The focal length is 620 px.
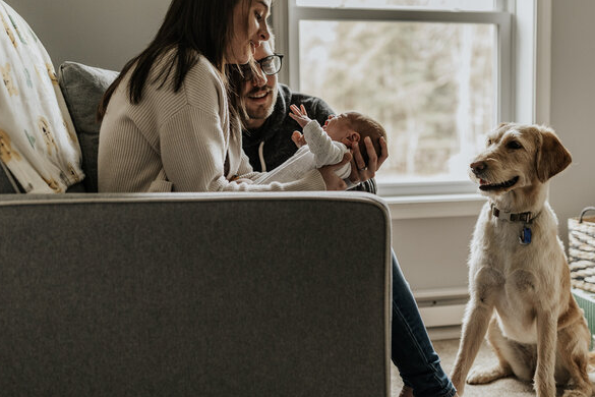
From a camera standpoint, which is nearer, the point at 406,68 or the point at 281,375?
the point at 281,375

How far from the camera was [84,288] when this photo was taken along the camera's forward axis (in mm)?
985

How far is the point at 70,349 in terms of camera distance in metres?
0.99

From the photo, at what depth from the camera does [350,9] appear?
7.83ft

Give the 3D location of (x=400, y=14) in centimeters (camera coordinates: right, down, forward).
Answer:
(41, -73, 243)

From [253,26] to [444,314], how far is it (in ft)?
4.85

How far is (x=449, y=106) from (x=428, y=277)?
28.0 inches

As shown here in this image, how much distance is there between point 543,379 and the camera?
167 cm

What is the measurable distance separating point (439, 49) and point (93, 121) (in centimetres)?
151

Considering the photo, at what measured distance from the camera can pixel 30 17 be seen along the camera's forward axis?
207 cm

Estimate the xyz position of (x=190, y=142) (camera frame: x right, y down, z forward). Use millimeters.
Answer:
(-200, -106, 1168)

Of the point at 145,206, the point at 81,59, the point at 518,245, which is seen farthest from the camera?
the point at 81,59

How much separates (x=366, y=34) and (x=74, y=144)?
137 cm

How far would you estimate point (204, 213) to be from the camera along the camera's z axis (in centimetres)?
99

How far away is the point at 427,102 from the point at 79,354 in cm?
188

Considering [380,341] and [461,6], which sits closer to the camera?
[380,341]

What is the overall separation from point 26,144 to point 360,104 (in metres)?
1.56

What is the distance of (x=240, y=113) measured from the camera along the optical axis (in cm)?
176

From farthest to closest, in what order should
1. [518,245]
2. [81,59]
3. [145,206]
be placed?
[81,59] > [518,245] > [145,206]

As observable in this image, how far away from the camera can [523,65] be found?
2.47 metres

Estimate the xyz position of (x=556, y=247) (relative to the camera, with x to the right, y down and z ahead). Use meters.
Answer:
(0.73, 0.14, 1.73)

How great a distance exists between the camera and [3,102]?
43.5 inches
